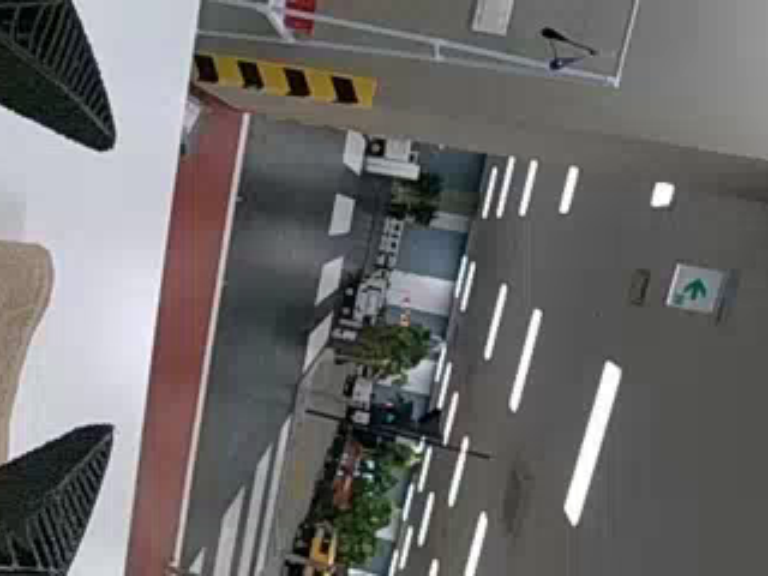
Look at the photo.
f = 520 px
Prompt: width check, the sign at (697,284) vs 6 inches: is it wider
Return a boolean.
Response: True

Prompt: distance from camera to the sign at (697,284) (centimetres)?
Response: 264.2

